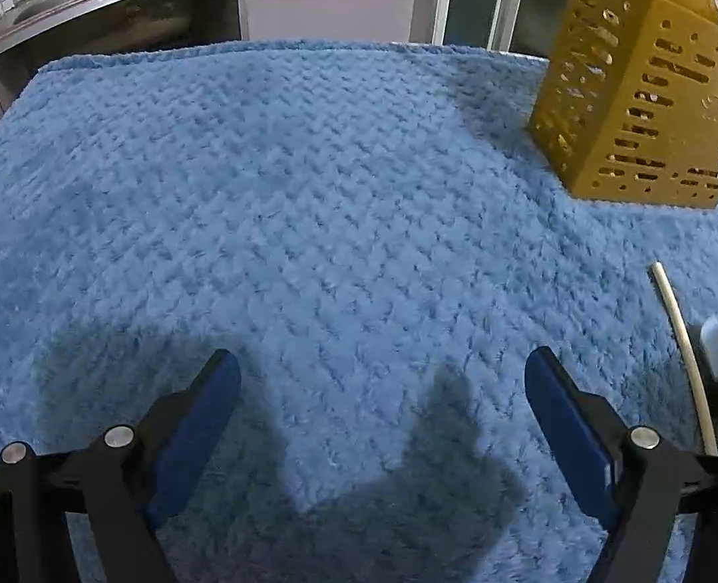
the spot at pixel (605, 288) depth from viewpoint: 6.9 inches.
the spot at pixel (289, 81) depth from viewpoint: 10.6 inches.
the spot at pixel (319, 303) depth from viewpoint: 6.6 inches.
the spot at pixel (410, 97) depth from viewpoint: 10.3 inches.
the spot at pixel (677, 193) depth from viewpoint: 8.2 inches.
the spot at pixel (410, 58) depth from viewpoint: 11.9 inches.
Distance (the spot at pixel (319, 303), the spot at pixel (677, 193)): 9.5 inches.
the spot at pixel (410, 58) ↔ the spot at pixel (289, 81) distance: 4.3 inches.
